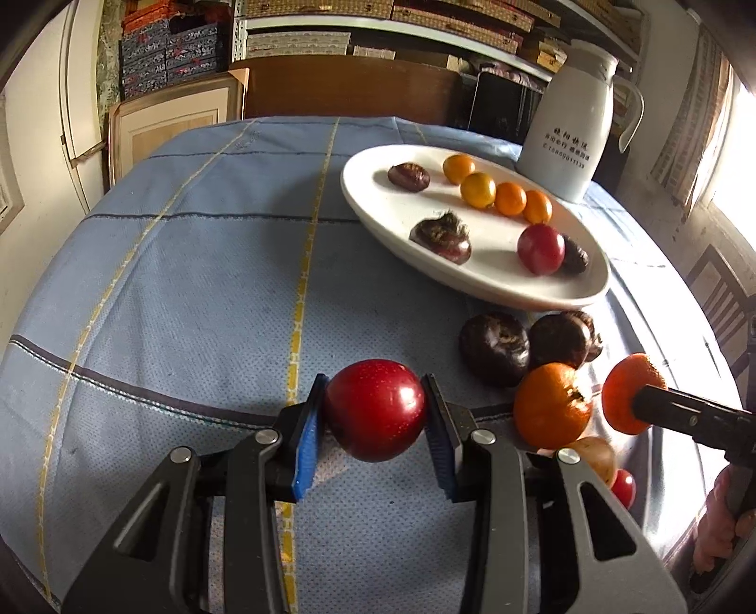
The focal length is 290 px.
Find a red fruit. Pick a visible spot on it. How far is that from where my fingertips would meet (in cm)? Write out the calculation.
Where the fingertips would meet: pixel (373, 386), depth ≈ 13.1 cm
Red fruit: pixel (373, 408), depth ≈ 9.2 cm
Ahead = object depth − fingertip depth = 9.2 − 13.1 = -3.9 cm
Right of the fingertips ≈ 0.0 cm
Down from the fingertips ≈ -0.3 cm
Distance = √(ahead² + right² + down²) = √((-3.9)² + 0.0² + (-0.3)²) = 3.9 cm
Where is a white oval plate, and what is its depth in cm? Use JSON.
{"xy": [384, 208], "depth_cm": 24.0}
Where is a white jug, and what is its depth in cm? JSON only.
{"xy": [565, 141], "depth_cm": 32.8}
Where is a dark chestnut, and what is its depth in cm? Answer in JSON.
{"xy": [494, 346], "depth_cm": 14.4}
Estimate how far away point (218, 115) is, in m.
0.784
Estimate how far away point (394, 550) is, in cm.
9.1
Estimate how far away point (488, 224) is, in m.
0.256
